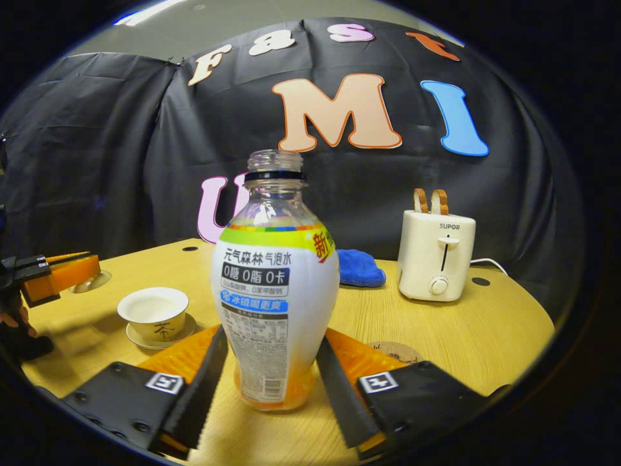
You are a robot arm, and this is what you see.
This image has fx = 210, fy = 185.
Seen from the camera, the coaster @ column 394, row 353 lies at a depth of 20 cm.
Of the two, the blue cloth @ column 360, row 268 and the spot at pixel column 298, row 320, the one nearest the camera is the spot at pixel column 298, row 320.
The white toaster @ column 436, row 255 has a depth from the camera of 31 cm.
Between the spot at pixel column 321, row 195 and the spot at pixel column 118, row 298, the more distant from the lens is the spot at pixel column 321, row 195.
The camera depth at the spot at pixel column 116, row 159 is 63 cm.
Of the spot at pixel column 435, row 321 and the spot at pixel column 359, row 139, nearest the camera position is the spot at pixel column 435, row 321.
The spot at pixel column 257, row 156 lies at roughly 9 cm from the camera.
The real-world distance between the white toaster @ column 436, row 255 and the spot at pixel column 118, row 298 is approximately 60 cm.
